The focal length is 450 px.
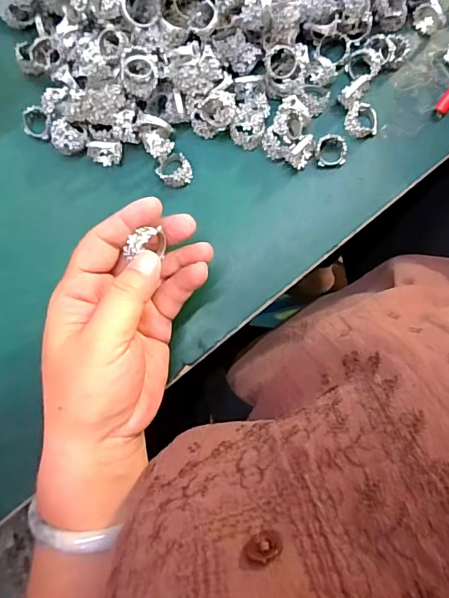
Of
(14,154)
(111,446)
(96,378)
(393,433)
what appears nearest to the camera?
(393,433)

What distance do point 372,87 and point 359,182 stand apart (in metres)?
0.073

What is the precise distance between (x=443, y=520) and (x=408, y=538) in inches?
0.49

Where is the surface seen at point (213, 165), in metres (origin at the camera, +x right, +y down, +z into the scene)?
(-0.008, -0.097, 0.310)

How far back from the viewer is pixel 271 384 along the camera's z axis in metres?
0.324

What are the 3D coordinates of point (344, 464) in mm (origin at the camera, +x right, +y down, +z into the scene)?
(43, 57, 163)

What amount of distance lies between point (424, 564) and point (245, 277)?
19.9 centimetres

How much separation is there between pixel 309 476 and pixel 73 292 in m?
0.146

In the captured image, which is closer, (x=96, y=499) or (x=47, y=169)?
(x=96, y=499)

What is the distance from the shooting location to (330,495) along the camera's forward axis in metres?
0.162

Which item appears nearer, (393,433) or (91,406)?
(393,433)

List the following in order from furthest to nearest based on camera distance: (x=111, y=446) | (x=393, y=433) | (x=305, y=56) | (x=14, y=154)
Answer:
1. (x=14, y=154)
2. (x=305, y=56)
3. (x=111, y=446)
4. (x=393, y=433)

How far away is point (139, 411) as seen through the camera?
0.821ft

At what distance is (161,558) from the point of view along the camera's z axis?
0.181 m

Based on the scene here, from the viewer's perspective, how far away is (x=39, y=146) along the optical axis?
1.038 feet

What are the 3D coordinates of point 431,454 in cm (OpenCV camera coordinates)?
(6.5, 4.8, 14.2)

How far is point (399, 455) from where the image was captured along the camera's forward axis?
15.0 cm

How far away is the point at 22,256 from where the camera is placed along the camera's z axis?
0.318m

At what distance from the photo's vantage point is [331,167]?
0.305m

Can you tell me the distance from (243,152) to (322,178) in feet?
0.195

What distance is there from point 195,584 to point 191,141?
25.5 cm

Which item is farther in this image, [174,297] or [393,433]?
[174,297]

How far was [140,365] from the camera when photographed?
234 mm
